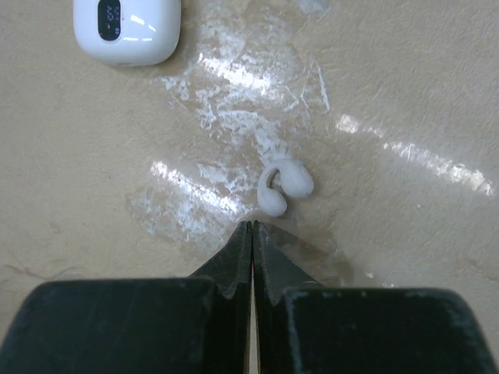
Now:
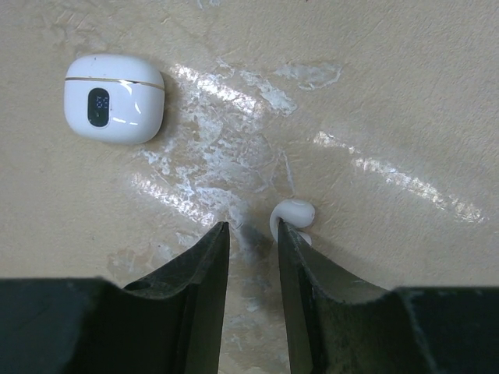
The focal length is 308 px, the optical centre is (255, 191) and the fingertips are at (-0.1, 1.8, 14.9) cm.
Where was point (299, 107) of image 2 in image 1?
[333, 7]
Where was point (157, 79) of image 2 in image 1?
out of view
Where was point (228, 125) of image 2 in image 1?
[253, 37]
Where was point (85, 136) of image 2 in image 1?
[96, 57]
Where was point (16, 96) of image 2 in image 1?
[27, 29]
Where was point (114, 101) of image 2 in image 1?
[125, 10]
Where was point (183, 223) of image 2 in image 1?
[205, 152]
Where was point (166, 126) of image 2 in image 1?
[184, 46]
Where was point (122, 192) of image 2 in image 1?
[138, 124]
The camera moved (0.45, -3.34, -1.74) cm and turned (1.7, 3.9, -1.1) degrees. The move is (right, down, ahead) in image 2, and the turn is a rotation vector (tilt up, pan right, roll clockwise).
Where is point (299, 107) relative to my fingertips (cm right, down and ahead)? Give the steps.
Match in image 1: (333, 7)
Lens distortion: small
Without the rotation = (333, 7) rotated by (-1.7, -3.9, 1.1) degrees = (313, 23)
Shift in y = 23 - 107 = -84 px
Pixels from centre = 23 - 191 = -168 px
Depth = (focal length * move down - pixels from centre * move ahead) / shift = (308 * (-3.34) - (-168) * (-1.74)) / (-84) = (-1028.72 - 292.32) / (-84) = -1321.04 / (-84) = 15.7 cm
Right of the camera = (x - centre x) * depth / focal length = (299 - 255) * 15.7 / 308 = 2.2 cm
Down from the camera = (y - centre y) * depth / focal length = (107 - 191) * 15.7 / 308 = -4.3 cm
Offset = (right, down, depth) - fingertips = (2.2, -4.3, 15.7) - (-0.1, 1.8, 14.9) = (2.3, -6.1, 0.8) cm
Would the fingertips close on that exact spot? no
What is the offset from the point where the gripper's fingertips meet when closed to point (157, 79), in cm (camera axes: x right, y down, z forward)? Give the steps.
Match in image 1: out of view, so can't triangulate
Depth by eye ≈ 15.4 cm
Right of the camera = (x - centre x) * depth / focal length = (157 - 255) * 15.4 / 308 = -4.9 cm
Down from the camera = (y - centre y) * depth / focal length = (79 - 191) * 15.4 / 308 = -5.6 cm
Offset = (right, down, depth) - fingertips = (-4.9, -5.6, 15.4) - (-0.1, 1.8, 14.9) = (-4.8, -7.4, 0.5) cm
Would the fingertips close on that exact spot? no
